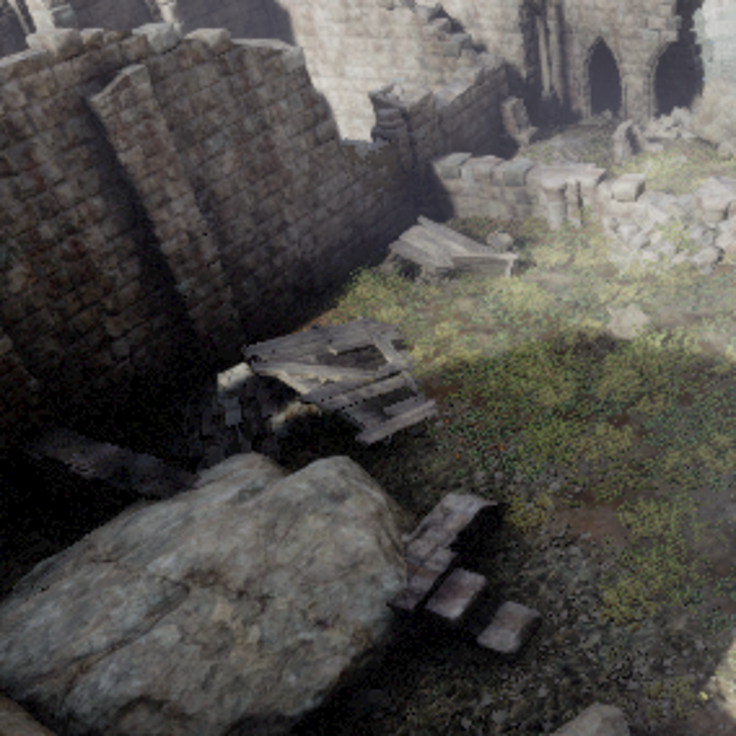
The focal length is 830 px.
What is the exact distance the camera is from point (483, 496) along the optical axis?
14641 mm

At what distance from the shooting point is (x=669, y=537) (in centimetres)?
1230

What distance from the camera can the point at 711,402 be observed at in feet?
49.1

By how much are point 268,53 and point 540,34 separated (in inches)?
550

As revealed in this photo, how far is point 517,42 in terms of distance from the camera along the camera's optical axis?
32.7 m

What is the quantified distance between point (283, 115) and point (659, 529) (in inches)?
576

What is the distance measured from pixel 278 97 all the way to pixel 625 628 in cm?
1604

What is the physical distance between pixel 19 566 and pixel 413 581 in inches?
341

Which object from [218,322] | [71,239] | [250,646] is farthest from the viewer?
[218,322]

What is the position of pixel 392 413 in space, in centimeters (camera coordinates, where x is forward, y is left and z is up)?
(1727, -61, -99)

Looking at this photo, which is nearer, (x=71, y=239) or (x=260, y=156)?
(x=71, y=239)

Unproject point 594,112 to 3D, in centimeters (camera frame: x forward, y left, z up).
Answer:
(3362, -929, 1017)

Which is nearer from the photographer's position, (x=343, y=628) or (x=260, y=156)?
(x=343, y=628)

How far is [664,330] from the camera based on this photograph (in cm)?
1647

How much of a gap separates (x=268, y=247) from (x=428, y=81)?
11.7m

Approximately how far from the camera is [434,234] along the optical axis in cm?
2369

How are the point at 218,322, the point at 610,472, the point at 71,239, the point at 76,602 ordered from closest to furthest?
the point at 76,602 → the point at 610,472 → the point at 71,239 → the point at 218,322

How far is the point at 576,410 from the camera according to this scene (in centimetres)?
1614

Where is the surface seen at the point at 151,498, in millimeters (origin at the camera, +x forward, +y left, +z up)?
(15658, 3696, -2419)

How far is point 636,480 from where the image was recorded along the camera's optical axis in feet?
45.0

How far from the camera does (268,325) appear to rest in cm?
2304

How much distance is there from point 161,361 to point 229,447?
3.61m

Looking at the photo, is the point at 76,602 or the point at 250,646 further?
the point at 76,602
